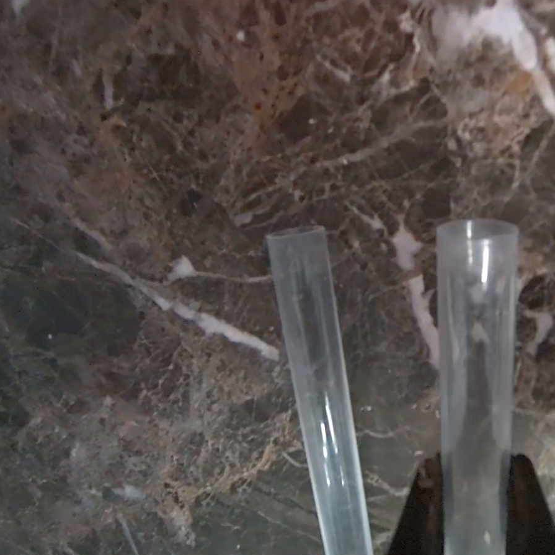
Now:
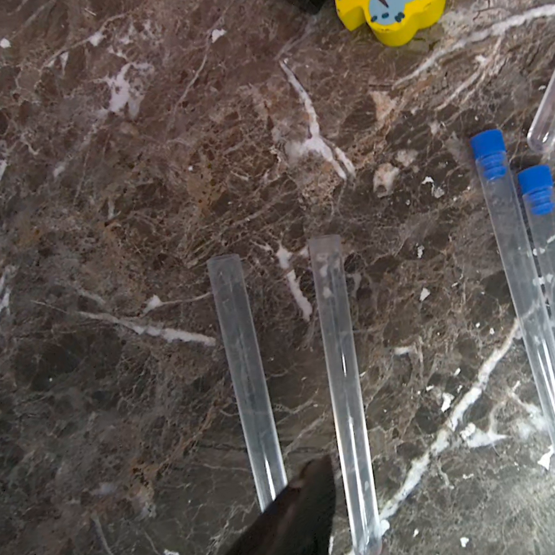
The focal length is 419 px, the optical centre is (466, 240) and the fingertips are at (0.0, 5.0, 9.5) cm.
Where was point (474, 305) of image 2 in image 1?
out of view
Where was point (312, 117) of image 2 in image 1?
out of view
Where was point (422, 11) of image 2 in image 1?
out of view
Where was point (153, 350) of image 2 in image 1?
[185, 339]
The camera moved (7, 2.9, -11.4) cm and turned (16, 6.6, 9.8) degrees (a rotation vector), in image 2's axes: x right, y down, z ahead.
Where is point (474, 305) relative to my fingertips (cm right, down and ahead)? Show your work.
Match in image 1: out of view, so can't triangulate
Estimated depth ≈ 20.8 cm
Right of the camera ≈ 0.4 cm
Down from the camera ≈ 3.0 cm
From the fingertips = (right, down, depth) - fingertips = (0.4, 3.0, 20.8) - (0.0, 5.0, 9.5) = (0.4, -2.0, 11.3) cm
Would closing now pinch that exact spot? no
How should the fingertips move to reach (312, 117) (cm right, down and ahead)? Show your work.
Match in image 1: out of view, so can't triangulate
Estimated depth ≈ 22.2 cm
Right of the camera ≈ -8.2 cm
Down from the camera ≈ -6.1 cm
From the fingertips = (right, down, depth) - fingertips = (-8.2, -6.1, 22.2) - (0.0, 5.0, 9.5) = (-8.2, -11.1, 12.7) cm
Would closing now pinch that exact spot? no
